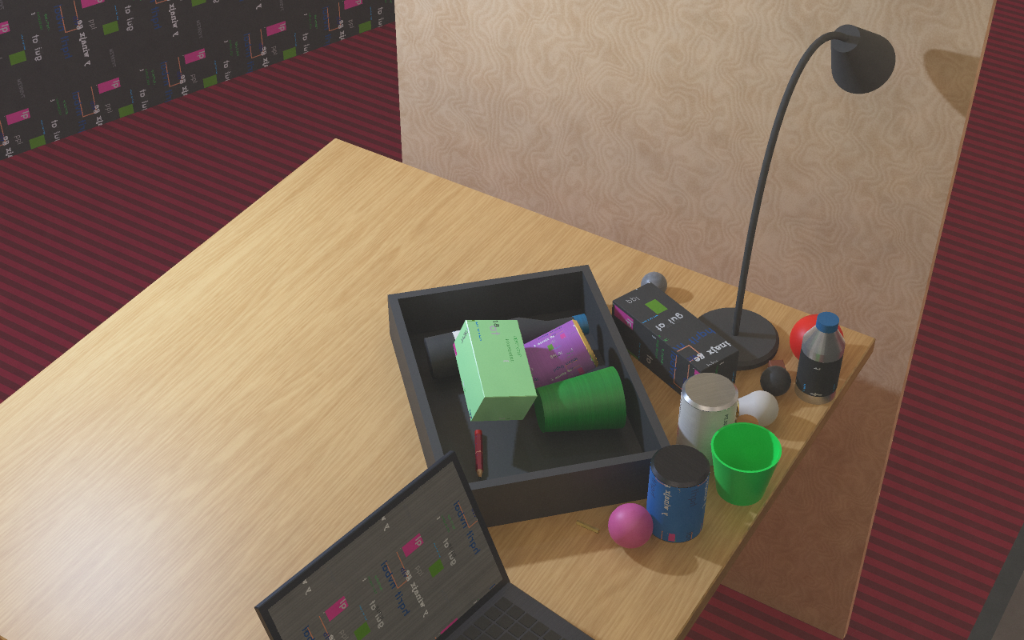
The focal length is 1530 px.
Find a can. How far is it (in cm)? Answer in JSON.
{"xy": [678, 492], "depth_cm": 188.1}
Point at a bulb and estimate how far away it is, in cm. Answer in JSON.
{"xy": [758, 407], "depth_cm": 207.4}
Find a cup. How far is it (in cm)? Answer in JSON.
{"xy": [746, 456], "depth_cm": 202.6}
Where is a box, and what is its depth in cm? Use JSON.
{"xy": [670, 338], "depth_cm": 213.7}
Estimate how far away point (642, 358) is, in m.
2.197
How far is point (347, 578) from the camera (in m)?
1.715
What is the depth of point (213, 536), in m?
1.951
